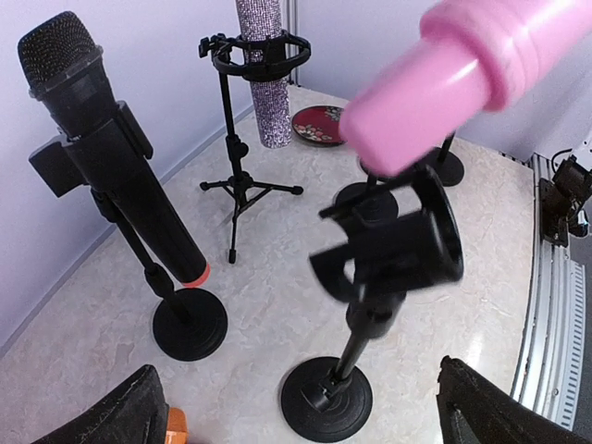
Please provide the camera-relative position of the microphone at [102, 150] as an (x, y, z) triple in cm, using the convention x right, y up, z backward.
-11.2, 4.2, -16.2
